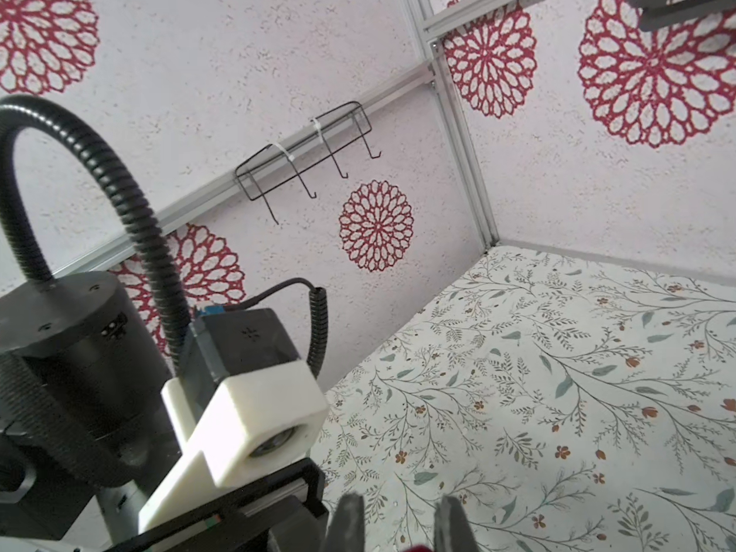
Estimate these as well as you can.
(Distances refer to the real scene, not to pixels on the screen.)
distance from the point at <724, 258> to the point at <572, 7> is roughly 39 centimeters
Out of the point at <663, 324> and the point at <554, 548>, closest to the camera is the point at <554, 548>.
The distance from the camera to the point at <572, 7> comes out to 53 centimeters.
Out of the point at <258, 43> and the point at <724, 258>, the one further from the camera is the point at <258, 43>.
The photo places the point at <255, 227> at a depth of 69 centimeters.
